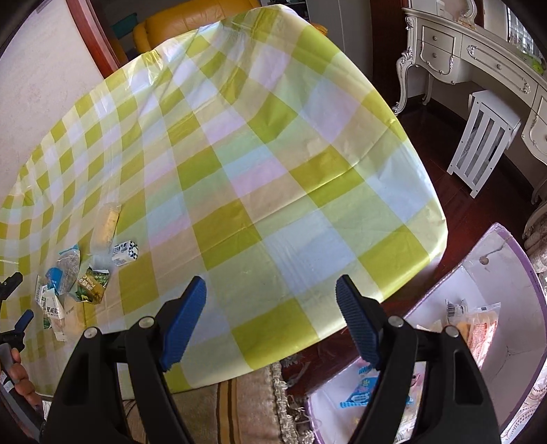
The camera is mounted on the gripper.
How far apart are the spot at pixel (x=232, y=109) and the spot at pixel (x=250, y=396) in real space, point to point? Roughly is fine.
approx. 35 centimeters
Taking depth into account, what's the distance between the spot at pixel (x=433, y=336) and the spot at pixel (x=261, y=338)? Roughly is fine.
approx. 12 centimeters
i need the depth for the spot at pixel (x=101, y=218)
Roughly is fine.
approx. 23 centimeters
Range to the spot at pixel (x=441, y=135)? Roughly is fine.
approx. 101 centimeters
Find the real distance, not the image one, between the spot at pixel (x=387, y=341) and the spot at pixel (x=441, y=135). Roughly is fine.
approx. 157 centimeters
